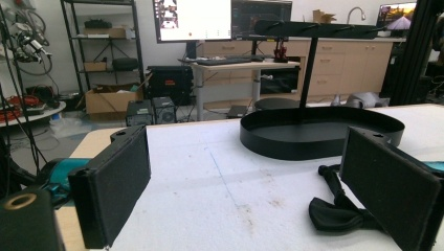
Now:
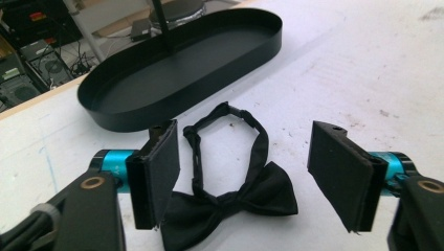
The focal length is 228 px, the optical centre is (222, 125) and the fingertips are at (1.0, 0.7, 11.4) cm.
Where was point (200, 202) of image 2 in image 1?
[341, 208]
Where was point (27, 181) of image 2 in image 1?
[198, 161]
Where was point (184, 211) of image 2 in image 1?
[328, 209]
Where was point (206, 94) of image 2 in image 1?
[335, 153]
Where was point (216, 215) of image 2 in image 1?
[358, 218]
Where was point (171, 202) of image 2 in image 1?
[316, 201]
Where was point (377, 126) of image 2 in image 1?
out of view
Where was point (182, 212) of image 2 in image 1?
[328, 209]
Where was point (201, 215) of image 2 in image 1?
[343, 217]
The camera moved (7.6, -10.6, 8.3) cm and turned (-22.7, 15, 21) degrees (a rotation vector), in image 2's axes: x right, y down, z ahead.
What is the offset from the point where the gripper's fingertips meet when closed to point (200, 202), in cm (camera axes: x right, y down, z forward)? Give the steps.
Match in image 1: (341, 208)
Lens distortion: small
Corrected for the turn = (341, 208) rotated by (22.7, -15, -21) degrees = (274, 81)
Shift in y = 81 - 202 = -121 px
Pixels from centre = 81 - 125 = -44 px
Depth = (focal length * move down - pixels from centre * move ahead) / shift = (228 * (-10.6) - (-44) * 8.3) / (-121) = (-2416.8 - (-365.2)) / (-121) = -2051.6 / (-121) = 17.0 cm
Right of the camera = (x - centre x) * depth / focal length = (200 - 222) * 17.0 / 228 = -1.6 cm
Down from the camera = (y - centre y) * depth / focal length = (202 - 125) * 17.0 / 228 = 5.7 cm
From the fingertips = (right, down, depth) - fingertips = (-1.6, 5.7, 17.0) - (1.0, 0.7, 11.4) = (-2.6, 5.0, 5.6) cm
Between the fingers? no
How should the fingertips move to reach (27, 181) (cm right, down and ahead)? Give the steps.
Match in image 1: (198, 161)
Lens distortion: small
Corrected for the turn = (198, 161) rotated by (22.7, -15, -21) degrees = (133, 89)
Shift in x = 133 - 27 = 106 px
Pixels from centre = 133 - 222 = -89 px
Depth = (focal length * move right - pixels from centre * move ahead) / shift = (228 * 7.6 - (-89) * 8.3) / 106 = (1732.8 - (-738.7)) / 106 = 2471.5 / 106 = 23.3 cm
Right of the camera: about -20.1 cm
Down from the camera: about 5.8 cm
From the fingertips = (right, down, depth) - fingertips = (-20.1, 5.8, 23.3) - (1.0, 0.7, 11.4) = (-21.1, 5.1, 11.9) cm
Between the fingers? no
